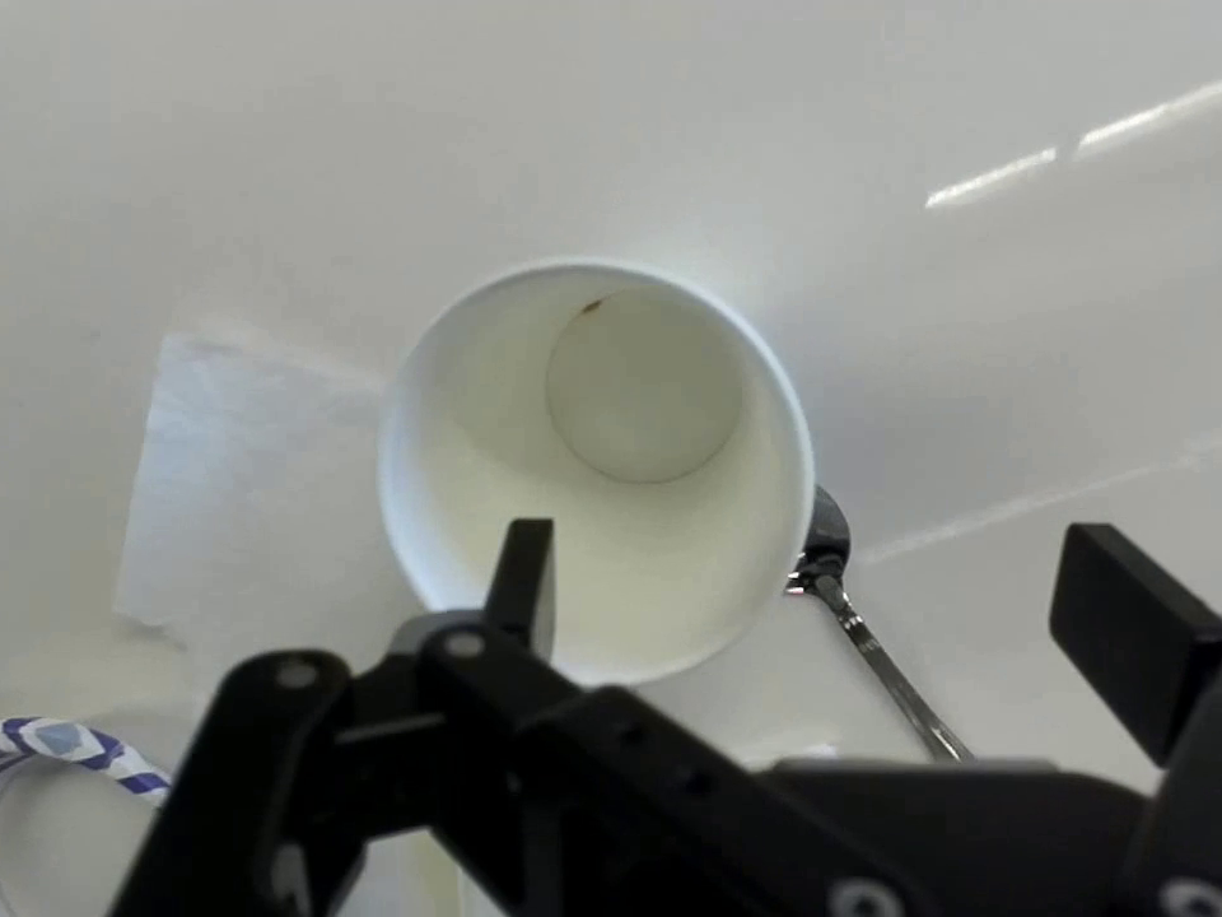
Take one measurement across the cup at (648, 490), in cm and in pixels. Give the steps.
Actual span ≈ 9.1 cm
Edges: (403, 368), (793, 563)
Apparent span = √((793 - 403)² + (563 - 368)²) = 436 px
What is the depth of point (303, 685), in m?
0.105
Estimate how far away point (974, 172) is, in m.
0.267
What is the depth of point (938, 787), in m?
0.093
